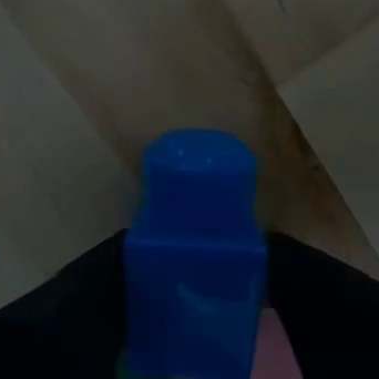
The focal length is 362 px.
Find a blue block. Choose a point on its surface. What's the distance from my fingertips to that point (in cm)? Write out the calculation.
Where the fingertips would meet: pixel (206, 243), depth ~ 10.9 cm
Blue block: pixel (195, 257), depth ~ 8.7 cm
Forward = object depth - fingertip depth = 8.7 - 10.9 = -2.2 cm
Right of the fingertips ~ -0.5 cm
Down from the fingertips ~ 0.0 cm
Total distance = sqrt(forward**2 + right**2 + down**2) = sqrt((-2.2)**2 + (-0.5)**2 + 0.0**2) = 2.3 cm
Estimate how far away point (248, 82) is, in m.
0.10
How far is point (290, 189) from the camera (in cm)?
10.6
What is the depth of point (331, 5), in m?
0.09
